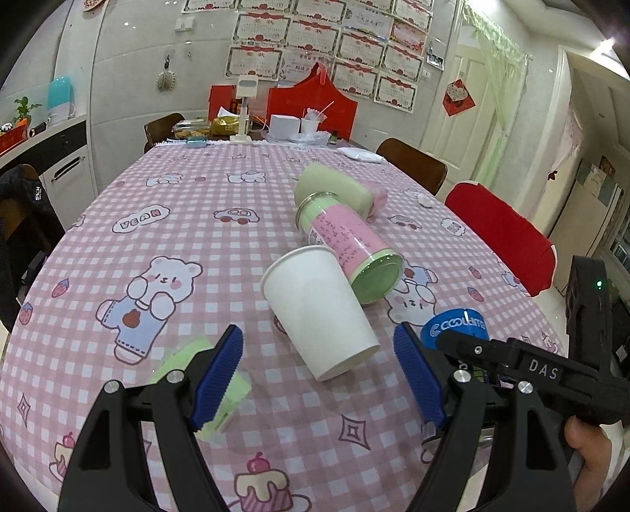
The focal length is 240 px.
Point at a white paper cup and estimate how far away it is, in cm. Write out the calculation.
Pixel: (307, 290)
Edges: (284, 328), (354, 293)
Apparent size = √((354 − 284)² + (328 − 293)²) = 78 px
True size ≈ 5.8 cm
Depth = focal length × true size ÷ apparent size = 240 × 5.8 ÷ 78 = 17.8 cm
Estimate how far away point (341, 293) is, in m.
0.18
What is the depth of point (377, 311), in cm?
24.7
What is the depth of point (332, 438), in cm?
14.0
